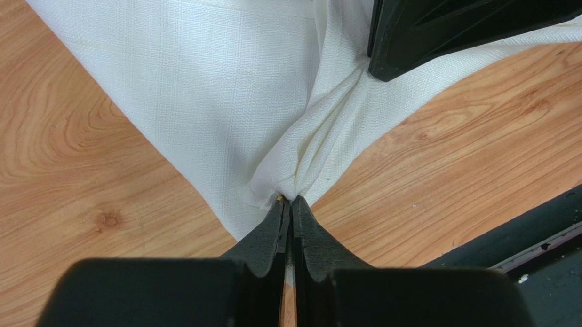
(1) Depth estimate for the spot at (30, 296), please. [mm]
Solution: Roughly 178 millimetres
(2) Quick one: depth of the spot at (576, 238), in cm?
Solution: Roughly 19.8 centimetres
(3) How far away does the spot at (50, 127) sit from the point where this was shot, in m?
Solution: Roughly 0.164 metres
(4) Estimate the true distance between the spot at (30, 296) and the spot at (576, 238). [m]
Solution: Roughly 0.343 metres
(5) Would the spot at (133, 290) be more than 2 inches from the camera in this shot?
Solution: No
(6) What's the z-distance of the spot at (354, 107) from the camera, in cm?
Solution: Roughly 15.6 centimetres
